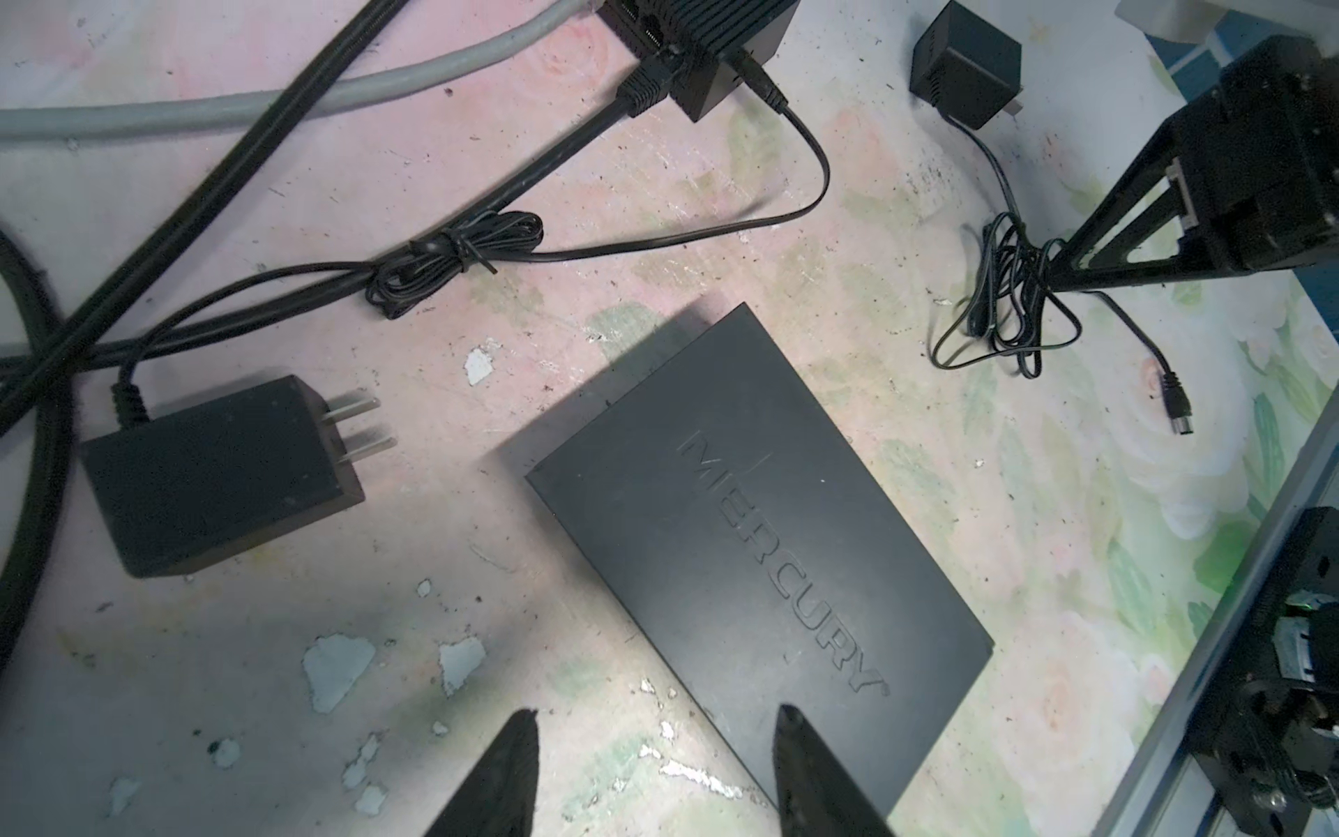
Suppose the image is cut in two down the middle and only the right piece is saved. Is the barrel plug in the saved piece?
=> Yes.
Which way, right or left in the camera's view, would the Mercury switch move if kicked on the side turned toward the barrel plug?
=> Left.
